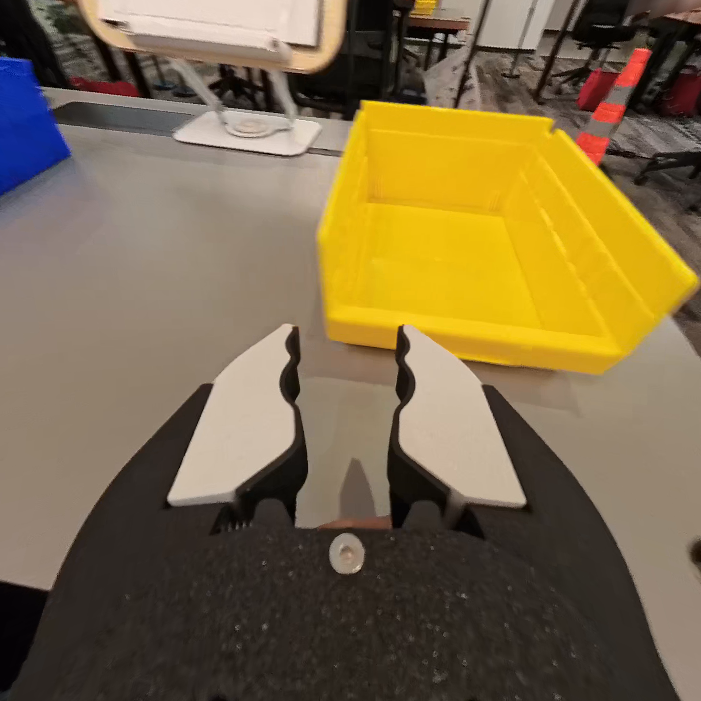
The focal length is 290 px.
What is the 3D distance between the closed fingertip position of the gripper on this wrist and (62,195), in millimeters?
473

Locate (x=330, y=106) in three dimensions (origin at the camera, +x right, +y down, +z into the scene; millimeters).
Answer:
(-101, -1216, 1465)

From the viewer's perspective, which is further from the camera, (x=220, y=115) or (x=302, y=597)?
(x=220, y=115)

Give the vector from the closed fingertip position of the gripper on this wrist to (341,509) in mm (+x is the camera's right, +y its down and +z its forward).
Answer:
(-5, 106, 35)

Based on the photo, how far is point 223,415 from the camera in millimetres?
80

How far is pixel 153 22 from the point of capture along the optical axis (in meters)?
0.37

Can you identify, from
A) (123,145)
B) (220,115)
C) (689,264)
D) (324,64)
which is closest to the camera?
(324,64)

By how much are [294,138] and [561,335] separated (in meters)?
0.54

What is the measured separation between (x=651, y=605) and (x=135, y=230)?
527 mm

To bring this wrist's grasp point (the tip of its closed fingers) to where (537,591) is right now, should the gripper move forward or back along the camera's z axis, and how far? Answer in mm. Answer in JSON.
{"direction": "back", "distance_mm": 98}

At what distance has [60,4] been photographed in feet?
9.24

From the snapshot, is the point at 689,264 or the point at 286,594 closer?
the point at 286,594

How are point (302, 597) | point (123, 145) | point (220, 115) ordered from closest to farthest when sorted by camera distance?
point (302, 597) → point (123, 145) → point (220, 115)

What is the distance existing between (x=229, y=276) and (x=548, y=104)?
447.5 cm

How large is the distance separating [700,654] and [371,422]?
0.653 feet

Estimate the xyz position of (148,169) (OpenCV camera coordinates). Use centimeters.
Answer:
(-29.6, -26.5, 43.0)

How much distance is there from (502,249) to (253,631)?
39.6cm

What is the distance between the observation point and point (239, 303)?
0.28m

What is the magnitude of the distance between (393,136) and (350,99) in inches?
49.44

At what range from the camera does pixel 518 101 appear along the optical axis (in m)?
3.21

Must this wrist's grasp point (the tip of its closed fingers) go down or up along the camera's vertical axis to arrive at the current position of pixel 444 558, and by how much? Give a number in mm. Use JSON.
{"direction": "down", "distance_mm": 44}

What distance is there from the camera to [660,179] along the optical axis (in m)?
2.13

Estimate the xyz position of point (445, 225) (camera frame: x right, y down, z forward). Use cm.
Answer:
(12.2, -16.1, 37.7)

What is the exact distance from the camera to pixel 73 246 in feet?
1.03

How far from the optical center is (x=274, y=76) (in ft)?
1.39

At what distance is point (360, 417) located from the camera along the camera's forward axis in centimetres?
21.5

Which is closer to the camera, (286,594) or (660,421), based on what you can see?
(286,594)
